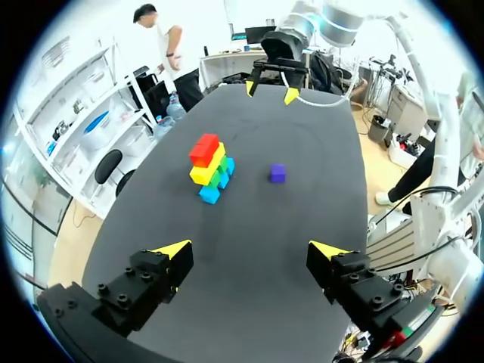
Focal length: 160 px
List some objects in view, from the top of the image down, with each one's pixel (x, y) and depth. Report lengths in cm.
- black backpack: [324, 77], 94.6 cm
- yellow block: [292, 94], 28.2 cm
- plastic water bottle: [175, 110], 155.8 cm
- white storage box: [138, 141], 134.2 cm
- red block: [201, 155], 26.3 cm
- blue block: [231, 162], 37.0 cm
- green block: [222, 168], 33.3 cm
- purple cube: [277, 174], 33.3 cm
- yellow block: [200, 175], 27.9 cm
- blue block: [224, 177], 34.9 cm
- green block: [215, 179], 31.9 cm
- blue block: [209, 195], 32.2 cm
- yellow block: [328, 251], 8.2 cm

